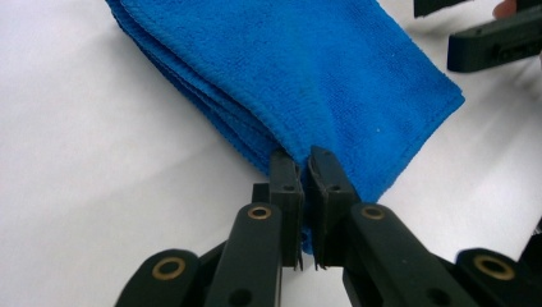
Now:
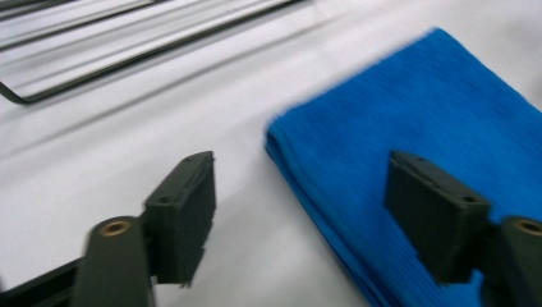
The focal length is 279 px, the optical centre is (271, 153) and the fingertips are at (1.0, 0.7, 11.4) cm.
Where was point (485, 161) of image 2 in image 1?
[329, 46]
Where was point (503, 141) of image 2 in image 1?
[349, 33]
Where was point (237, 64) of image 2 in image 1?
out of view
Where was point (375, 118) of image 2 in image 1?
out of view
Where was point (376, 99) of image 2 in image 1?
out of view
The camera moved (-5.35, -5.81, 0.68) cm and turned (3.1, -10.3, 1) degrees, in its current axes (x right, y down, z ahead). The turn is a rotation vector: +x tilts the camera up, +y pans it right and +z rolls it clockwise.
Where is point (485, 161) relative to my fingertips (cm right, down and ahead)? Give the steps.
Match in image 1: (329, 46)
Lens distortion: small
With the camera's turn undone = (329, 46) rotated by (-3.1, 10.3, -1) degrees = (380, 56)
Shift in x = 380 − 485 = -105 px
Pixels from centre = 380 − 271 = 109 px
Depth = (focal length × move right − pixels from centre × move ahead) ÷ shift = (279 × (-5.35) − 109 × 0.68) ÷ (-105) = (-1492.65 − 74.12) ÷ (-105) = -1566.77 ÷ (-105) = 14.9 cm
Right of the camera ≈ 11.6 cm
Down from the camera ≈ 0.4 cm
Offset = (right, down, depth) − fingertips = (11.6, 0.4, 14.9) − (1.0, 0.7, 11.4) = (10.6, -0.3, 3.5) cm
Between the fingers? no
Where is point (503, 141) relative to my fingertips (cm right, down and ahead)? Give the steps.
Match in image 1: (349, 33)
Lens distortion: small
With the camera's turn undone = (349, 33) rotated by (-3.1, 10.3, -1) degrees = (402, 41)
Shift in x = 402 − 503 = -101 px
Pixels from centre = 402 − 271 = 131 px
Depth = (focal length × move right − pixels from centre × move ahead) ÷ shift = (279 × (-5.35) − 131 × 0.68) ÷ (-101) = (-1492.65 − 89.08) ÷ (-101) = -1581.73 ÷ (-101) = 15.7 cm
Right of the camera = (x − centre x) × depth ÷ focal length = (503 − 271) × 15.7 ÷ 279 = 13.1 cm
Down from the camera = (y − centre y) × depth ÷ focal length = (141 − 153) × 15.7 ÷ 279 = -0.7 cm
Offset = (right, down, depth) − fingertips = (13.1, -0.7, 15.7) − (1.0, 0.7, 11.4) = (12.1, -1.4, 4.3) cm
Between the fingers? no
